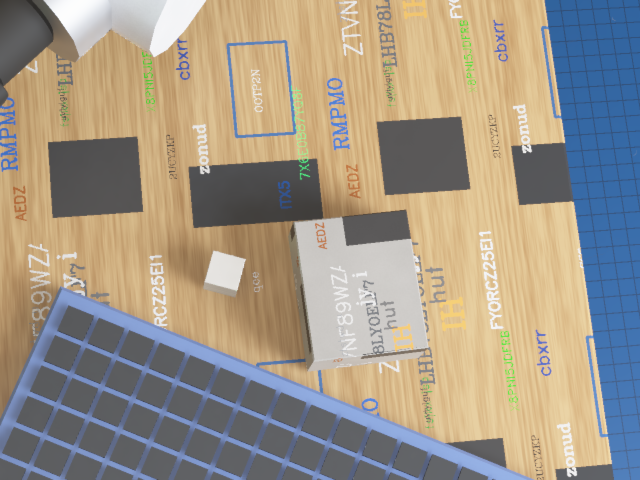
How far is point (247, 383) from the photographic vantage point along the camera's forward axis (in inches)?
35.22

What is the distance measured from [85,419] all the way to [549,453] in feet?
0.901

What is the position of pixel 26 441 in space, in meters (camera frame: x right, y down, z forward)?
(-0.166, 0.114, 0.870)

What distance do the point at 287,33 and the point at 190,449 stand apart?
26.9 centimetres

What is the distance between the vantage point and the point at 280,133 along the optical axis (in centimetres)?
94.9

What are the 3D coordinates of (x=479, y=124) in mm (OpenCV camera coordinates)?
(100, -72, 965)

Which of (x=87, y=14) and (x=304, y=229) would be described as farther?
(x=304, y=229)

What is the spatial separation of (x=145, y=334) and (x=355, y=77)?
21.1 cm

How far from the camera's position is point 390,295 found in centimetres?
89.5

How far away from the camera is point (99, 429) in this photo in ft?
2.873

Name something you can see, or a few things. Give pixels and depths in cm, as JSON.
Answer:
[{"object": "box", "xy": [357, 290], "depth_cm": 89.3}]

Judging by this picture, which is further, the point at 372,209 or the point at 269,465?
the point at 372,209

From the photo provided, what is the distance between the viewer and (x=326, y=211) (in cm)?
94.0

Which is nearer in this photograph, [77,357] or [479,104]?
[77,357]

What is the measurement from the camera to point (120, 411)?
2.886ft

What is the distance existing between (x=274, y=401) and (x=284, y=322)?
5.2 centimetres

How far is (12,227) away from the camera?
91.6cm

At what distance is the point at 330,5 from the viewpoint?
974 millimetres
